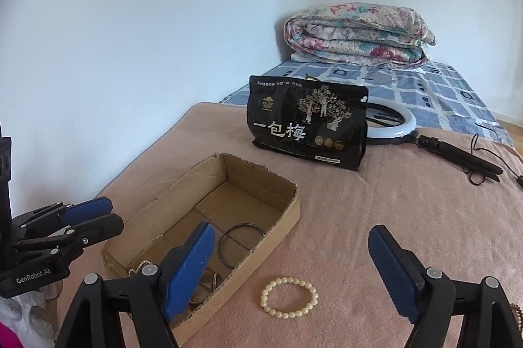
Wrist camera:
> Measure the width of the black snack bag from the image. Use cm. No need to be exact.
15 centimetres, roughly.
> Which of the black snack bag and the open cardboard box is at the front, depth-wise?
The open cardboard box is closer.
